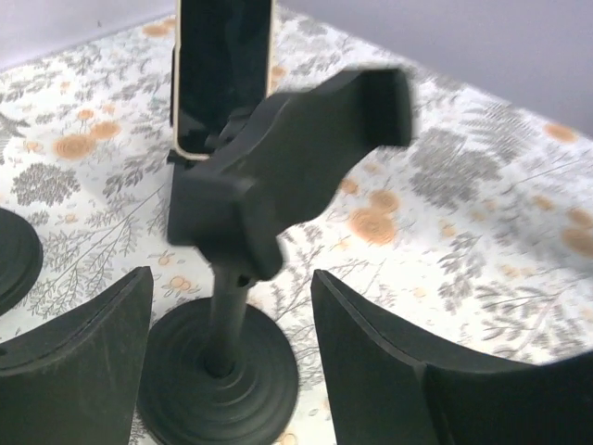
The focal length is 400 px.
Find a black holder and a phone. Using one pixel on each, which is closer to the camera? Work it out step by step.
Black holder: pixel (217, 398), depth ≈ 25.4 cm
Phone: pixel (222, 53), depth ≈ 30.5 cm
Comparison: 25.4 < 30.5
Closer: black holder
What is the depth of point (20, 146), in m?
0.408
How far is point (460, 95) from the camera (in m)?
0.577
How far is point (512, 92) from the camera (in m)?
0.628
